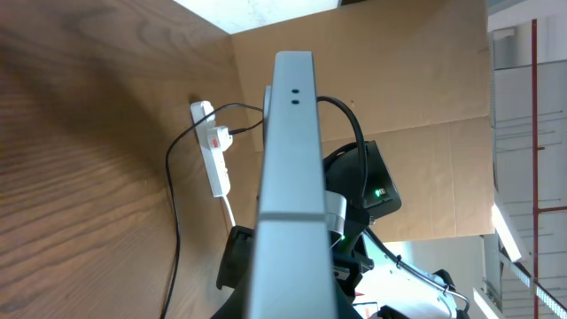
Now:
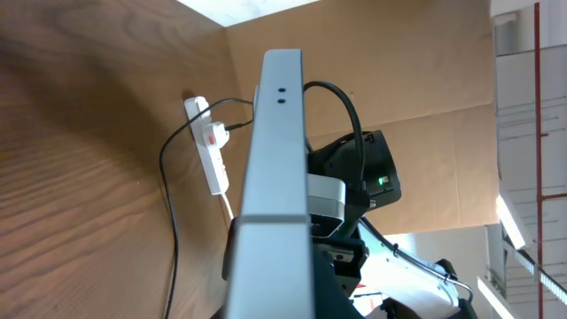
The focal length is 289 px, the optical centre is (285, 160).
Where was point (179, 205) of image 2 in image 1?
[182, 205]
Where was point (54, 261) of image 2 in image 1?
[67, 253]
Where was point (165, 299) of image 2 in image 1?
[166, 296]
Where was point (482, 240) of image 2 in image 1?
[478, 251]
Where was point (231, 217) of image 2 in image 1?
[232, 220]
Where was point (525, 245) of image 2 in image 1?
[521, 258]
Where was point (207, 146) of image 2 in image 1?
[211, 149]
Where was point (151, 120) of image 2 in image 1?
[159, 123]
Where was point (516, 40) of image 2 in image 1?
[514, 54]
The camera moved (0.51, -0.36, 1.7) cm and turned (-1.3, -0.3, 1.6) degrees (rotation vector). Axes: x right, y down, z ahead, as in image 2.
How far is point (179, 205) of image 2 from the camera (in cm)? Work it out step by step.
Same point in image 1: (182, 205)
Lens distortion: small
Without the rotation = (182, 205) rotated by (1.3, 0.3, -1.6) degrees = (185, 201)
Disparity in x = 185 − 179 = 6 px, too small to triangulate
Depth by eye ≈ 48.5 cm
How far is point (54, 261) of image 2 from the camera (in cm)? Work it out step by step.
Same point in image 1: (67, 253)
Lens distortion: small
Without the rotation = (67, 253) rotated by (1.3, 0.3, -1.6) degrees = (73, 251)
Disparity in x = 73 − 54 = 19 px
Pixels from centre = 73 − 285 = -212 px
Depth = (focal length × move right − pixels from centre × move ahead) / disparity = (289 × 0.51 − (-212) × 1.7) / 19 = (147.39 − (-360.4)) / 19 = 507.79 / 19 = 26.7 cm
